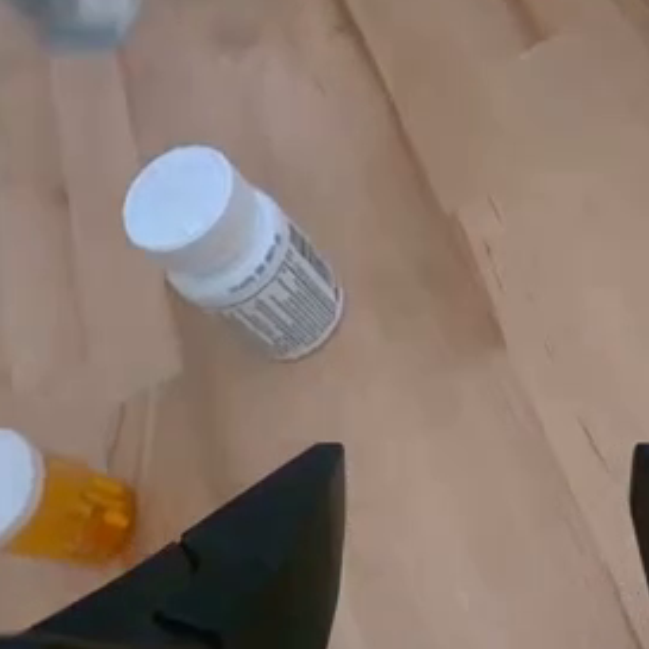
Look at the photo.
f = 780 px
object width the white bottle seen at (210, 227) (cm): 4.8
